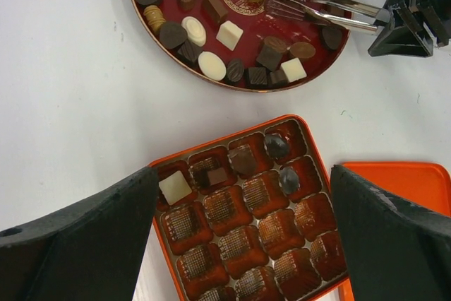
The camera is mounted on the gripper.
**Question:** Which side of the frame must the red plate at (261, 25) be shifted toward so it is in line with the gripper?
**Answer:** left

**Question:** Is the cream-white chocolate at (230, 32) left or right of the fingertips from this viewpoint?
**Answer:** left

